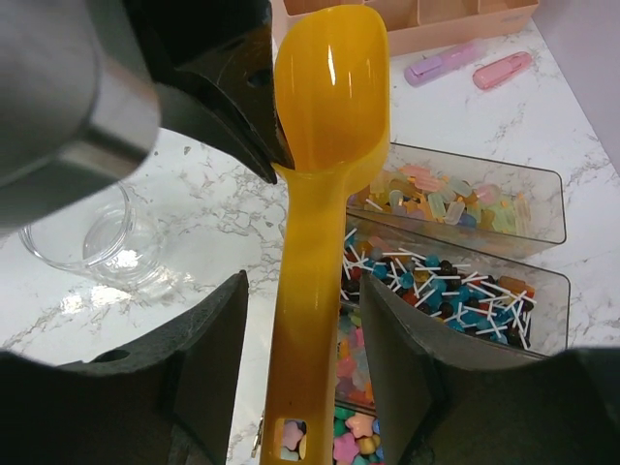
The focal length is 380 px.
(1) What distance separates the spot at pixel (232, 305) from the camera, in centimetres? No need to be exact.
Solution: 12 cm
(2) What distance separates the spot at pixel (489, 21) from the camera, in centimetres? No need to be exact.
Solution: 47 cm
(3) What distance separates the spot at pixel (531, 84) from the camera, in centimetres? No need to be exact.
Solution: 48 cm
